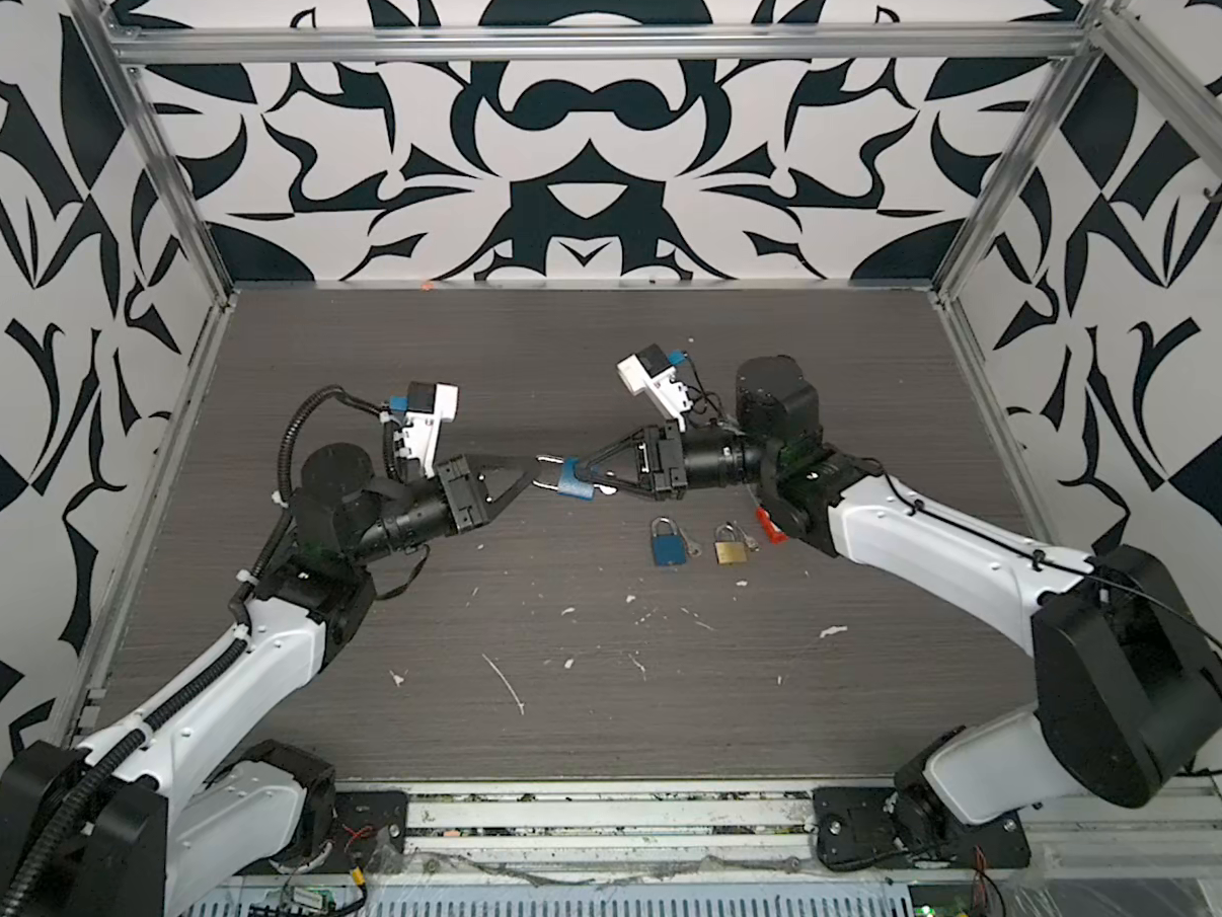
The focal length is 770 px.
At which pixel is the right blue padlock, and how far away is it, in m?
(668, 551), 0.957 m
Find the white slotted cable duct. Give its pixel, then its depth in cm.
(830, 905), 72.4 cm
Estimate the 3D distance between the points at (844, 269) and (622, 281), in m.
0.37
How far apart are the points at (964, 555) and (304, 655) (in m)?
0.48
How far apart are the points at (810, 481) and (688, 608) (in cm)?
31.9
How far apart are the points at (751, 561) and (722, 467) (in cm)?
29.9
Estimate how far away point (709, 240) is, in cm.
123.5
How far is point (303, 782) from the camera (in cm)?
64.1
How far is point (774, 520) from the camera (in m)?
0.67
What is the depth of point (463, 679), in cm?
85.8
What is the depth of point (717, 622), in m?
0.90
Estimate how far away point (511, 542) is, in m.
0.96
